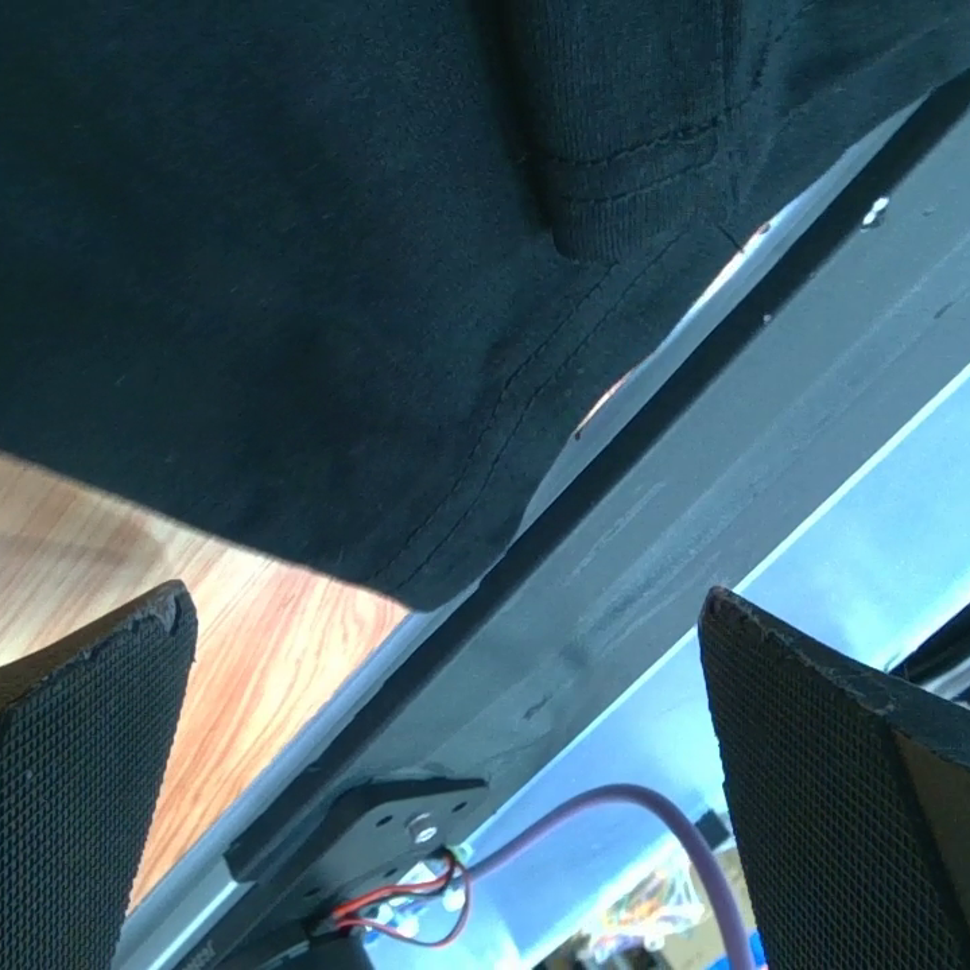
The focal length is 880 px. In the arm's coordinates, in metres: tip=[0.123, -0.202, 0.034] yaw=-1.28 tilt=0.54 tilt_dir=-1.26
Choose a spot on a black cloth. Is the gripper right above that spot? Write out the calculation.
Black cloth: pixel (257, 253)
Going straight down, the gripper lands at: (409, 555)
Offset right in the image ≈ -0.014 m
Offset up in the image ≈ 0.059 m
Image right, in the arm's axes = (cos(yaw), sin(yaw)) = (cos(-1.28), sin(-1.28)) = (0.287, -0.958)
Image up, in the arm's axes = (-sin(yaw), cos(yaw)) = (0.958, 0.287)
Move = offset right × image right + offset up × image up = -0.014 × (0.287, -0.958) + 0.059 × (0.958, 0.287) = (0.053, 0.030) m
Target = tip + move = (0.123, -0.202) + (0.053, 0.030) = (0.176, -0.172) m
Length of the move = √(0.053² + 0.030²) = 0.061 m
Lined up (within 0.02 m)? 0.061 ≥ 0.02, so no
